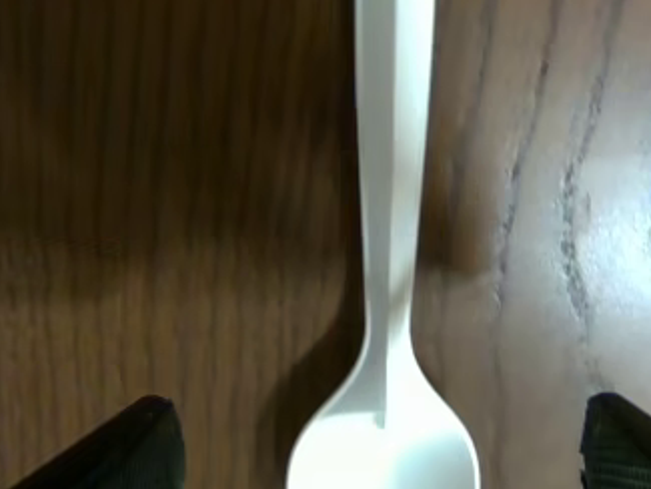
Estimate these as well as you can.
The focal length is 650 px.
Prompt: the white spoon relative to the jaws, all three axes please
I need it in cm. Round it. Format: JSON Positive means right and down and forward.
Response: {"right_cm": 0, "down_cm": 3, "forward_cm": 2}

